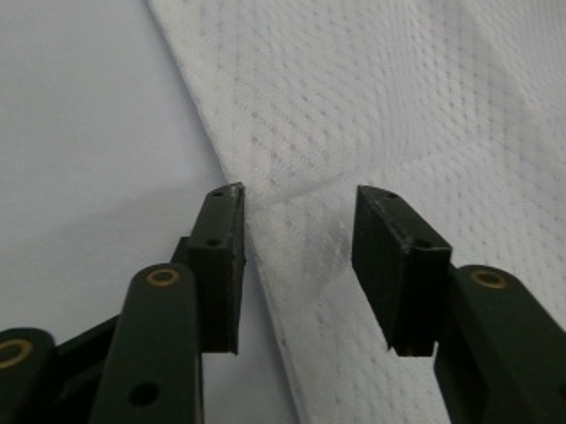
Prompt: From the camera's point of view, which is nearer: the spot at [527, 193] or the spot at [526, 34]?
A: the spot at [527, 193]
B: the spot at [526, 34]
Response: A

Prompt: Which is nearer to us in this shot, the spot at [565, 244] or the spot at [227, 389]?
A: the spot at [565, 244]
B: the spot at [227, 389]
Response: B

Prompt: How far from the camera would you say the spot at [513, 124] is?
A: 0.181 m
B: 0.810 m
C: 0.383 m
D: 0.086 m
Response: A

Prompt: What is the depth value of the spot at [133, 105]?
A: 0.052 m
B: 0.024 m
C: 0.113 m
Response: C

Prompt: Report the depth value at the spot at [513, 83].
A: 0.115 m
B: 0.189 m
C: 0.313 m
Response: B

